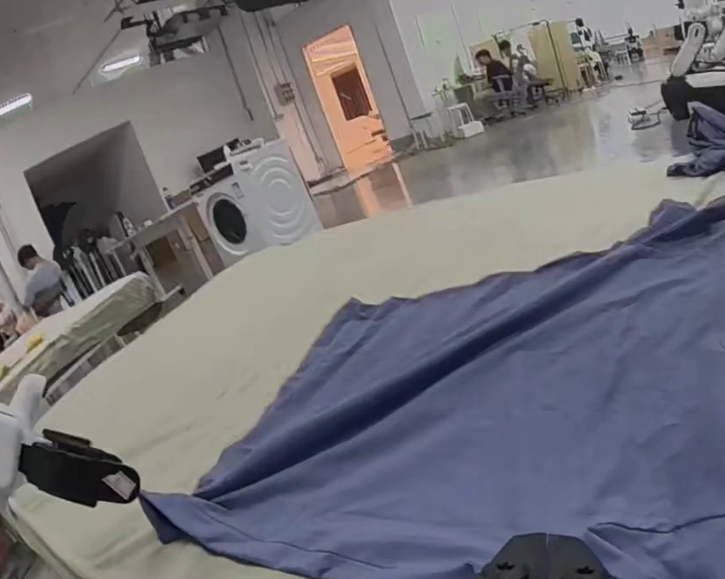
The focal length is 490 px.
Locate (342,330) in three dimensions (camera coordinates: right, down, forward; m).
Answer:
(-0.030, 0.060, 0.738)

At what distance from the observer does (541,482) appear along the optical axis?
1.056 ft

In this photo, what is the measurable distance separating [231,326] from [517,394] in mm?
767

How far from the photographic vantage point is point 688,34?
304.1 centimetres

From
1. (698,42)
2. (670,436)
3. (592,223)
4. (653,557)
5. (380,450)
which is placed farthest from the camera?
(698,42)

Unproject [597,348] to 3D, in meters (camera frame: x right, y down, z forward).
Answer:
(0.222, 0.055, 0.431)

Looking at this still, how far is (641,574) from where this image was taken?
0.682ft

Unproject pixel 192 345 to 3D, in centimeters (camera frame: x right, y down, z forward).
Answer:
(-37.9, 11.2, 107.5)

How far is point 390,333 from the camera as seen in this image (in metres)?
0.667

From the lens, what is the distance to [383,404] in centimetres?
49.6

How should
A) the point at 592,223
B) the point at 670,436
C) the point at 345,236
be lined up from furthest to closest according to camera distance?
the point at 345,236
the point at 592,223
the point at 670,436

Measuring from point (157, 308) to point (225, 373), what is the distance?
1.628 meters

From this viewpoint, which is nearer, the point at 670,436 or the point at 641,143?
the point at 670,436

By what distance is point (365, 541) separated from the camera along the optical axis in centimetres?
34.5

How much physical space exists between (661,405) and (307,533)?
1.015ft

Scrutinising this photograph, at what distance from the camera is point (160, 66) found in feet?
23.317

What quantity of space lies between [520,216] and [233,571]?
77.4cm

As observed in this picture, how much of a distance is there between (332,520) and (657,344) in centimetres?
32.9

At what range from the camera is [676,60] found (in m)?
3.215

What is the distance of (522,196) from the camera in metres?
1.055

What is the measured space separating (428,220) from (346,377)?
644mm

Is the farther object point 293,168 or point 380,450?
point 293,168
